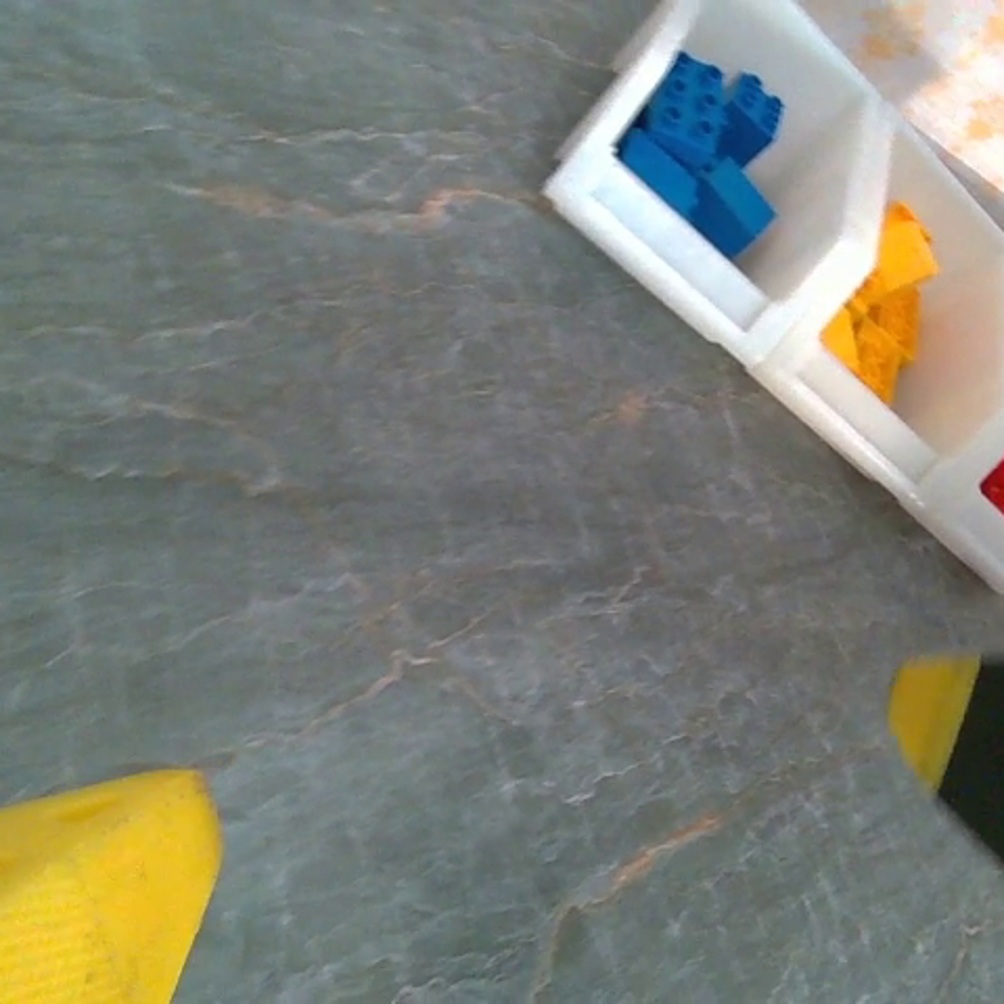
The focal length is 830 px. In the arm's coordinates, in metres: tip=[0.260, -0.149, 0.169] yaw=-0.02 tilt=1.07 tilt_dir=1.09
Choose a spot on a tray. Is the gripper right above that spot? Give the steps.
Tray: at (781, 314)
Going straight down, the gripper lands at: (228, 861)
Offset right in the picture ≈ 0.176 m
Offset up in the picture ≈ 0.224 m
Picture right, in the arm's axes = (cos(yaw), sin(yaw)) = (cos(-0.02), sin(-0.02)) = (1.000, -0.020)
Picture up, in the arm's axes = (-sin(yaw), cos(yaw)) = (0.020, 1.000)
Move = offset right × picture right + offset up × picture up = 0.176 × (1.000, -0.020) + 0.224 × (0.020, 1.000) = (0.180, 0.220) m
New position = tip + move = (0.260, -0.149) + (0.180, 0.220) = (0.440, 0.071) m
Length of the move = √(0.180² + 0.220²) = 0.284 m
Lined up (within 0.02 m)? 0.284 ≥ 0.02, so no
